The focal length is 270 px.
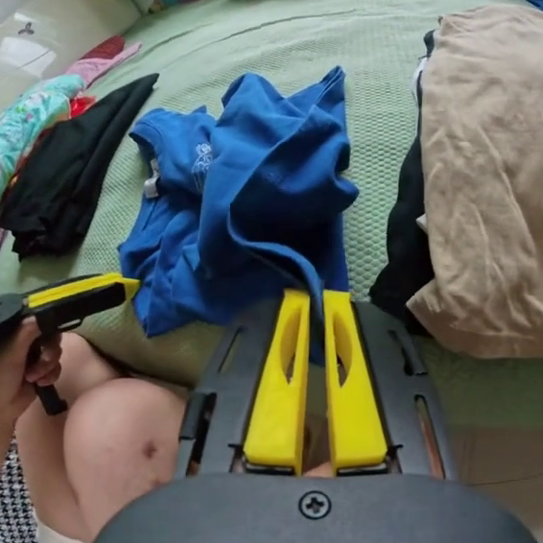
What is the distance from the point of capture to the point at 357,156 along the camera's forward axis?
0.255m

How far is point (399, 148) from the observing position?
0.240 m

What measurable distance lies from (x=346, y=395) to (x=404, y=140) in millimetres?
269

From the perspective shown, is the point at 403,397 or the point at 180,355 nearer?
the point at 403,397

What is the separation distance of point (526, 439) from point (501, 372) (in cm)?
61.5

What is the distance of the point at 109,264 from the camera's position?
329 mm

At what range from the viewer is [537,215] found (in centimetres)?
10.5

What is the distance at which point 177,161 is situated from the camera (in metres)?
0.279

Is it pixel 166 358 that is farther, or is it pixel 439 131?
pixel 166 358

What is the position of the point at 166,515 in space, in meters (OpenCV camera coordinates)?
(-0.025, 0.049, 0.040)

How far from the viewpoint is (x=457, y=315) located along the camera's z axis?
0.391 ft

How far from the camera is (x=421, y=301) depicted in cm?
14.1

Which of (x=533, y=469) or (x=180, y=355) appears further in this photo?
(x=533, y=469)

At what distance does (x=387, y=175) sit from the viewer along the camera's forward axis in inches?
9.33

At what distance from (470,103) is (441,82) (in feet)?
0.105

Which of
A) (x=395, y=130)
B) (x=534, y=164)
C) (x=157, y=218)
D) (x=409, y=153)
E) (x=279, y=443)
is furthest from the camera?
(x=157, y=218)

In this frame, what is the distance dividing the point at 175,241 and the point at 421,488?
0.269m

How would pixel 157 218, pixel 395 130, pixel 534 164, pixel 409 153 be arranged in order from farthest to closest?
1. pixel 157 218
2. pixel 395 130
3. pixel 409 153
4. pixel 534 164

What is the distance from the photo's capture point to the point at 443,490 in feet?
0.117

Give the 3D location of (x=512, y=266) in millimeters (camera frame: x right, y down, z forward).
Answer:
(131, -7, 109)

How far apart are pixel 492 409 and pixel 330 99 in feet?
1.199

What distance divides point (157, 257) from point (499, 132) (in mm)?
295

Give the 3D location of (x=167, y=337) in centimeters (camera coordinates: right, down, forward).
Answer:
(-11.0, 6.5, 26.7)
